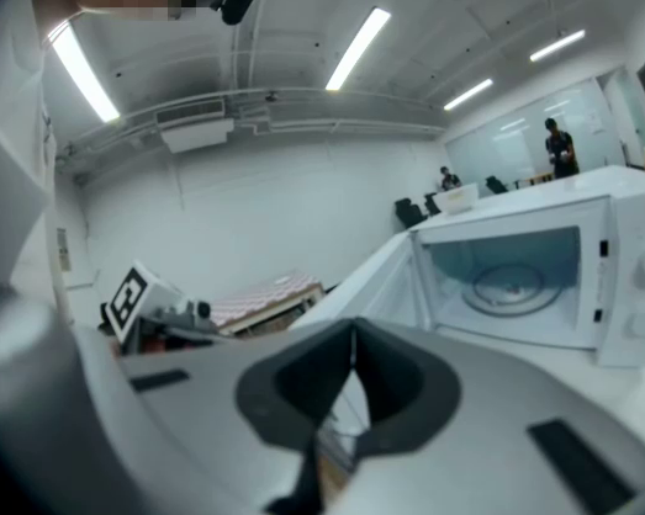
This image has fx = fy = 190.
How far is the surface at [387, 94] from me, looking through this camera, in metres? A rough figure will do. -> Approximately 3.27 m
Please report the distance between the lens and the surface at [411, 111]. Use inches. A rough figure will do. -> Approximately 142 in
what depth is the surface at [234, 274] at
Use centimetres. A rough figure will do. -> Approximately 273 cm
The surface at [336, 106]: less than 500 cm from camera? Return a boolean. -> True
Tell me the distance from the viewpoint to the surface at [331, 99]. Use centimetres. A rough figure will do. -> Approximately 279 cm
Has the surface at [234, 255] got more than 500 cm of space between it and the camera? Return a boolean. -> False
